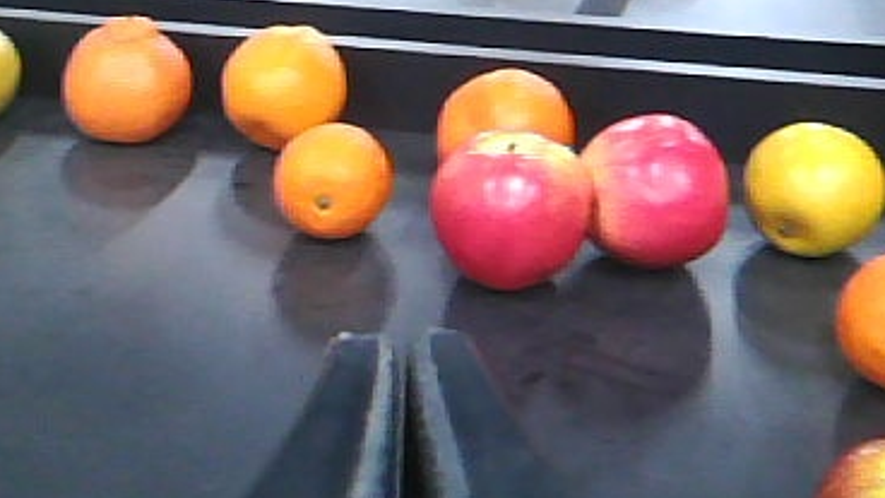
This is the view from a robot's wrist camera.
* **the lemon near <814, 181> grip opening:** 8.2 cm
* **viewer distance to the lemon near <814, 181>:** 72.7 cm
